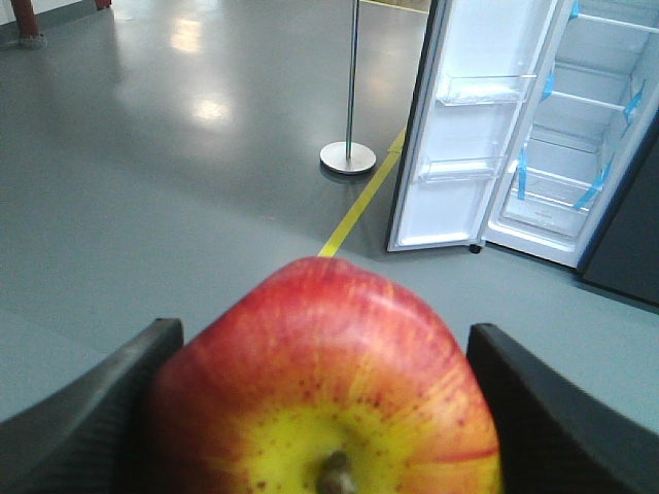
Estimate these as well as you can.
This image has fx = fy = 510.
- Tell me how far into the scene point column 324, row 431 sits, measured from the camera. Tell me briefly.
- Point column 324, row 431 has a depth from the camera of 3.5 in.
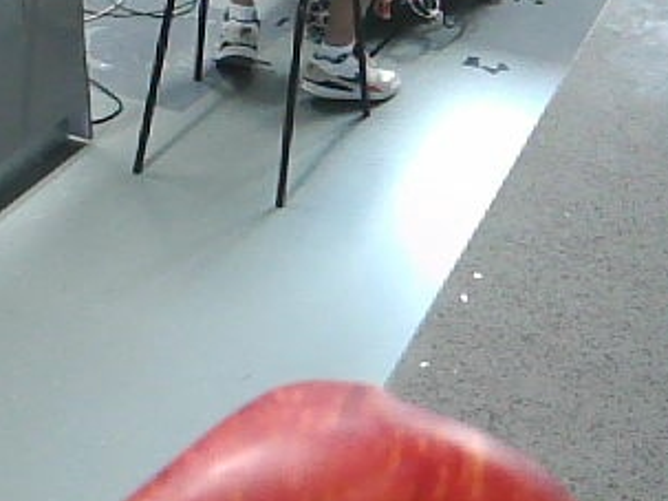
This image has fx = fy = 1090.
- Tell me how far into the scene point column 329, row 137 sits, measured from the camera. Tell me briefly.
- Point column 329, row 137 has a depth from the camera of 108.2 in.
